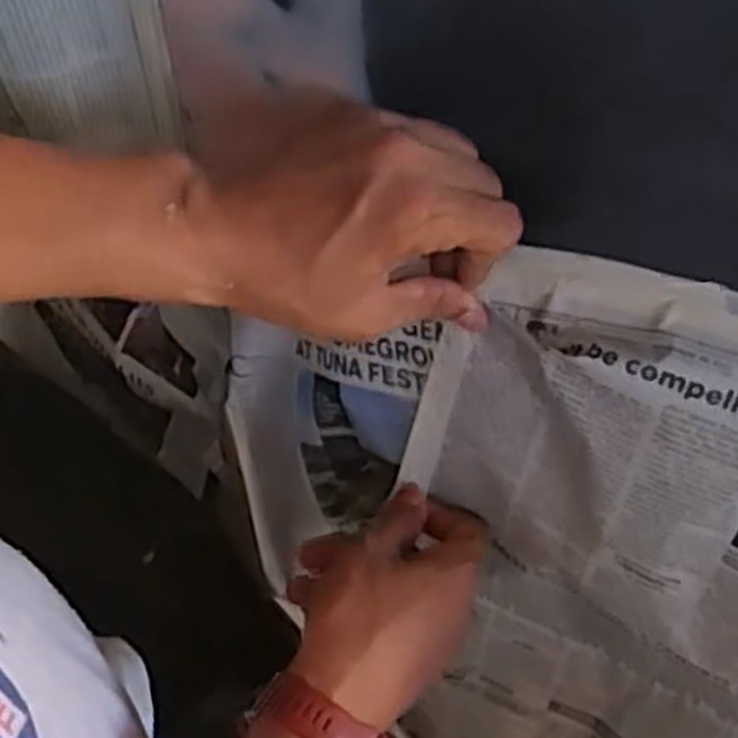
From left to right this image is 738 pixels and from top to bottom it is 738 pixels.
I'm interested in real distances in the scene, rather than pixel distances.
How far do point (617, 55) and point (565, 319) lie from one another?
114mm

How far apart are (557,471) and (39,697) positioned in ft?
0.824

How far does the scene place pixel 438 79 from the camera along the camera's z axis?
1.369 ft

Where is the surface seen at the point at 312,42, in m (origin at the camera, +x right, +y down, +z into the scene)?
(-0.026, -0.149, 0.447)

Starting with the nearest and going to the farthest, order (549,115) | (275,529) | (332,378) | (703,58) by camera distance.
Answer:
(703,58), (549,115), (332,378), (275,529)

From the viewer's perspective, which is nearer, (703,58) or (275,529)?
(703,58)

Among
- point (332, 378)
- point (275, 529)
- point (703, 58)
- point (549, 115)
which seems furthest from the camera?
point (275, 529)

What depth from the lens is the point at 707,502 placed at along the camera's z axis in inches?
16.24

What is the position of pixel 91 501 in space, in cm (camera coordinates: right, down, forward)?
(-44.6, 21.3, 151.8)

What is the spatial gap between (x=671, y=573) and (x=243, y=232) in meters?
0.252

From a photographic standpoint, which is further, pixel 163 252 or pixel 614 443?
pixel 614 443

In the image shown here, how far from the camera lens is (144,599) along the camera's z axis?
1393 millimetres

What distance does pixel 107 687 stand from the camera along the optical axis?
1.369 feet

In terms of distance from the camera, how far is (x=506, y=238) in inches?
15.85

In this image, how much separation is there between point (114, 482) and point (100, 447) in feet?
0.220

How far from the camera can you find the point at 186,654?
1.337 m

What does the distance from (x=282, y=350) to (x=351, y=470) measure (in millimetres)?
85

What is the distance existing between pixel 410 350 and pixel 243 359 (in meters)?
0.146

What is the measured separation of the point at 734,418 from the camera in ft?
1.270

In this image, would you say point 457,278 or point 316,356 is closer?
point 457,278

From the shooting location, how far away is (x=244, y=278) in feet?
1.291

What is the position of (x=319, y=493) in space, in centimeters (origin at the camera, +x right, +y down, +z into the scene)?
(-3.1, 7.9, 59.7)

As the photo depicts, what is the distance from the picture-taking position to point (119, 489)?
1527 mm
